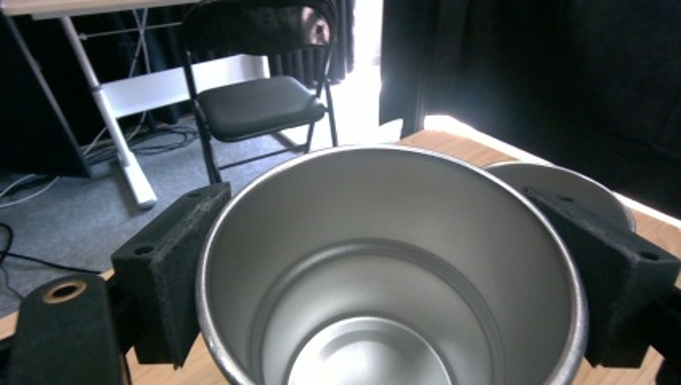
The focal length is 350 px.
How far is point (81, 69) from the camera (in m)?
1.477
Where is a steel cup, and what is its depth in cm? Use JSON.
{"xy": [394, 273], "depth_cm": 10.8}
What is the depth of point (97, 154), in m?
1.691
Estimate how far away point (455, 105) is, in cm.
162.1
